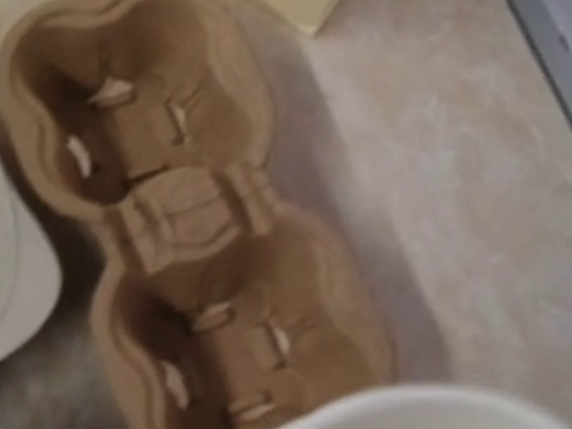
depth reading for the spot at pixel (234,264) ... 349 mm.
point-to-point distance the spot at pixel (285,39)–the spot at pixel (168,117) ... 76 mm.
the spot at pixel (330,218) observed depth ... 398 mm.
the spot at pixel (285,39) camera depth ... 427 mm.
the spot at pixel (381,110) to the spot at pixel (154,346) straight line ... 163 mm.
